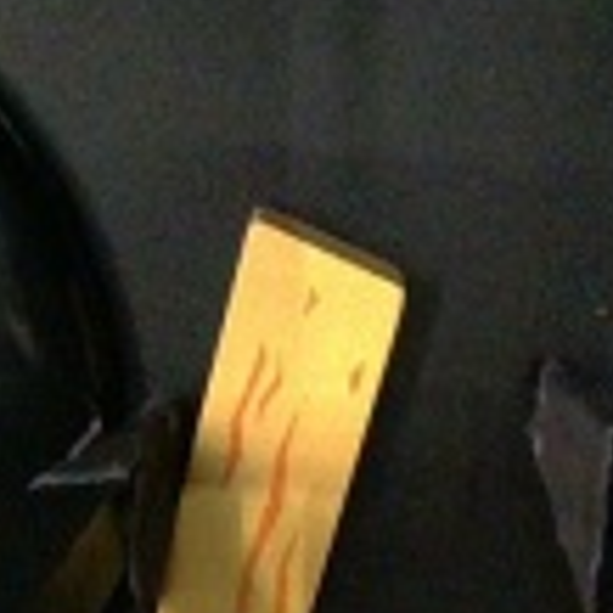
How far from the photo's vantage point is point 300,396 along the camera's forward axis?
0.465ft

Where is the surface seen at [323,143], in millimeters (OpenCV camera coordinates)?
(3, -20, 145)

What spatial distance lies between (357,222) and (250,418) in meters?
0.030

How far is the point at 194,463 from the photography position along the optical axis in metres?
0.144

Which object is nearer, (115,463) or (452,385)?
(115,463)

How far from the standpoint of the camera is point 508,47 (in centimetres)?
14.2

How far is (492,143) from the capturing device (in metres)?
0.144

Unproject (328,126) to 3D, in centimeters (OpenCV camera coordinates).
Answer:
(0.4, -2.2, 14.5)

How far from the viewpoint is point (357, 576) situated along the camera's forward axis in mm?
159

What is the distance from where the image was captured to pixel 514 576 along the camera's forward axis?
15.8 centimetres

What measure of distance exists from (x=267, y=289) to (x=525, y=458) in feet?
0.170

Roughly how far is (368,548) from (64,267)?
0.064 metres

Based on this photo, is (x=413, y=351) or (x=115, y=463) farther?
(x=413, y=351)

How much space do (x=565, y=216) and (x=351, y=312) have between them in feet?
0.126

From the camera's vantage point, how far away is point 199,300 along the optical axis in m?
0.150

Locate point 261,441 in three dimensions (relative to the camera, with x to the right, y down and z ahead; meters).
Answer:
(-0.007, 0.016, 0.143)

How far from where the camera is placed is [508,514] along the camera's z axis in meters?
0.156

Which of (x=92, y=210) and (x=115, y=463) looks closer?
(x=115, y=463)

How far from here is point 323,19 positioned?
14.2 centimetres

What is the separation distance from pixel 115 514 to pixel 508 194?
0.246 feet
